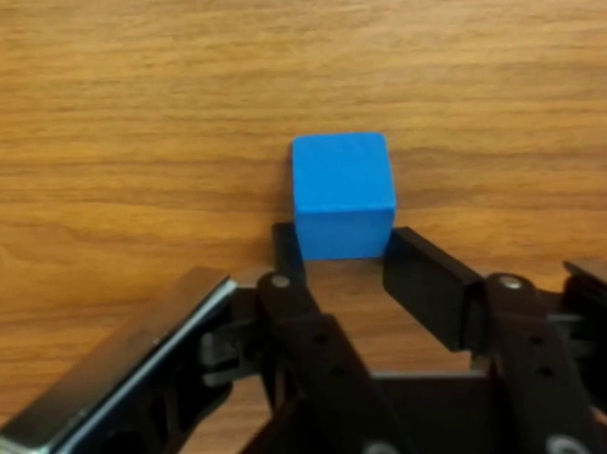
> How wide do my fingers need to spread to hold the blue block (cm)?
3.0 cm.
